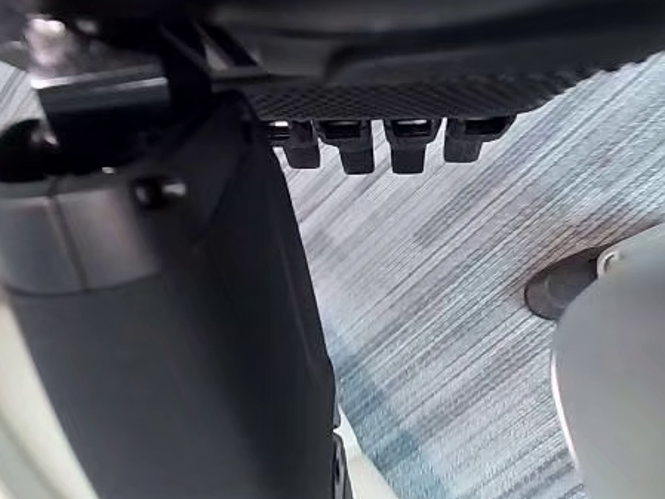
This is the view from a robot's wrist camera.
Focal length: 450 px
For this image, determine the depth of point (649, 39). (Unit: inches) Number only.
1.9
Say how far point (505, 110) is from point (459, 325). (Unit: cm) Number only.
52.3
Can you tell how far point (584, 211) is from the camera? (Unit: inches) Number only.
20.2
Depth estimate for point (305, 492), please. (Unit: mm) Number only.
71
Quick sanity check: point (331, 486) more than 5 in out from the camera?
Nope
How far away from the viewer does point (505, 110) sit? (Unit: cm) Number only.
7.7
